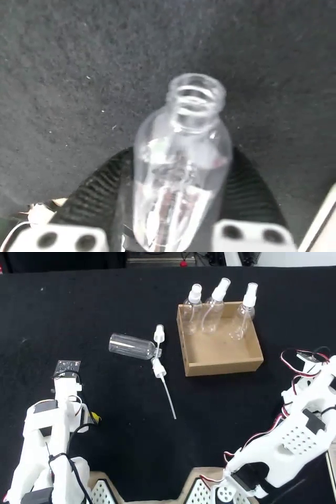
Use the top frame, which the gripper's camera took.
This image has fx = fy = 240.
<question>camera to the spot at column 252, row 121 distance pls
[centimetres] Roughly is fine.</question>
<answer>approximately 11cm</answer>
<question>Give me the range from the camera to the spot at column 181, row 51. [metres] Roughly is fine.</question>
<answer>approximately 0.09m</answer>
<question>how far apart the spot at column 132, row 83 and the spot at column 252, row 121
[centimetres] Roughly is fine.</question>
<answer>approximately 6cm</answer>
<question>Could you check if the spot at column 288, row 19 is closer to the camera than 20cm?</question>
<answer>yep</answer>
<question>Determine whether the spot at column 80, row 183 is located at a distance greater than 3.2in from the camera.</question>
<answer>yep</answer>
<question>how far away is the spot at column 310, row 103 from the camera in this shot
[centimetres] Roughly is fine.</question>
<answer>approximately 9cm</answer>
